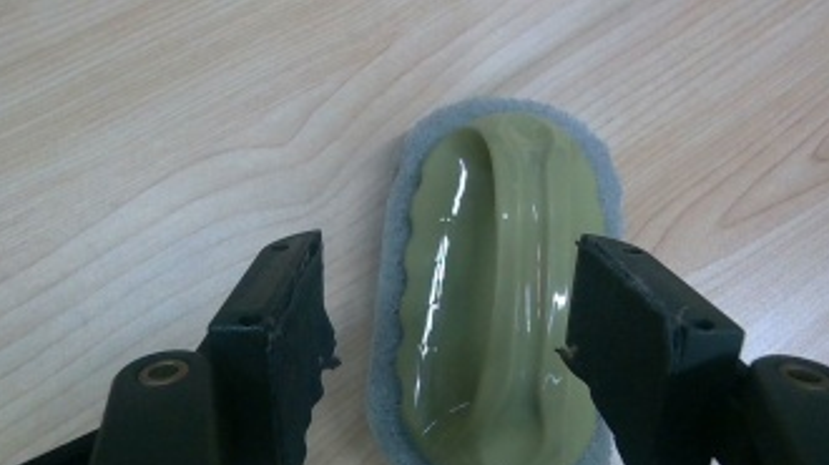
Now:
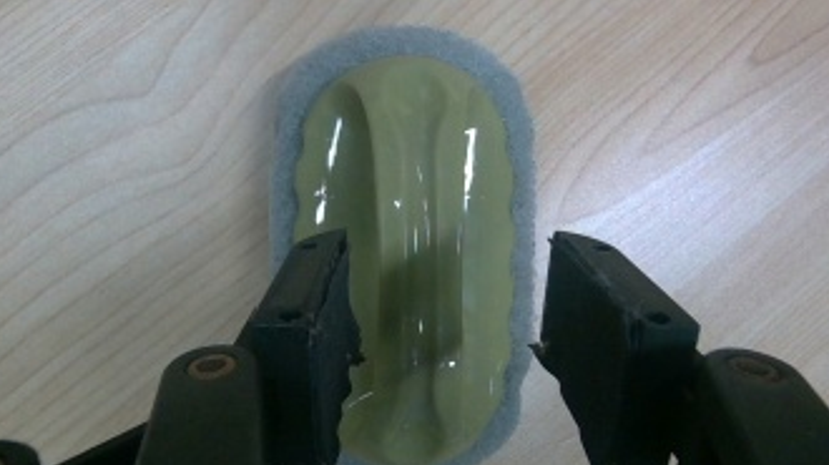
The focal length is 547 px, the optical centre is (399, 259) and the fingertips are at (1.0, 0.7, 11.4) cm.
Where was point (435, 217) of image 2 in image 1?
[548, 230]
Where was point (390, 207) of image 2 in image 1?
[502, 219]
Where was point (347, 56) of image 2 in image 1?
[463, 116]
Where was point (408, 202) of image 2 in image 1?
[520, 211]
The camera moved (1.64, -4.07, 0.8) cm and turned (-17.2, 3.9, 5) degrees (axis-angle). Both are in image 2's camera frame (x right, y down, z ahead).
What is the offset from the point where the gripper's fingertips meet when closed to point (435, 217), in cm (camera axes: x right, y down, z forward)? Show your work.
In image 1: (548, 230)
Lens distortion: small
Corrected for the turn = (548, 230) rotated by (17.2, -3.9, -5) degrees = (506, 47)
Parallax in y = 47 − 217 = -170 px
Pixels from centre = 47 − 259 = -212 px
Depth = (focal length × move down − pixels from centre × move ahead) / parallax = (547 × (-4.07) − (-212) × 0.8) / (-170) = (-2226.29 − (-169.6)) / (-170) = -2056.69 / (-170) = 12.1 cm
Right of the camera = (x − centre x) × depth / focal length = (435 − 399) × 12.1 / 547 = 0.8 cm
Down from the camera = (y − centre y) × depth / focal length = (217 − 259) × 12.1 / 547 = -0.9 cm
From the fingertips = (right, down, depth) − fingertips = (0.8, -0.9, 12.1) − (1.0, 0.7, 11.4) = (-0.2, -1.6, 0.7) cm
Would closing now pinch that exact spot? maybe
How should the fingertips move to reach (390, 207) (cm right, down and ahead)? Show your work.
In image 1: (502, 219)
Lens distortion: small
Corrected for the turn = (502, 219) rotated by (17.2, -3.9, -5) degrees = (458, 38)
Parallax in y = 38 − 207 = -169 px
Pixels from centre = 38 − 259 = -221 px
Depth = (focal length × move down − pixels from centre × move ahead) / parallax = (547 × (-4.07) − (-221) × 0.8) / (-169) = (-2226.29 − (-176.8)) / (-169) = -2049.49 / (-169) = 12.1 cm
Right of the camera = (x − centre x) × depth / focal length = (390 − 399) × 12.1 / 547 = -0.2 cm
Down from the camera = (y − centre y) × depth / focal length = (207 − 259) × 12.1 / 547 = -1.2 cm
From the fingertips = (right, down, depth) − fingertips = (-0.2, -1.2, 12.1) − (1.0, 0.7, 11.4) = (-1.2, -1.9, 0.7) cm
Would closing now pinch that exact spot? maybe
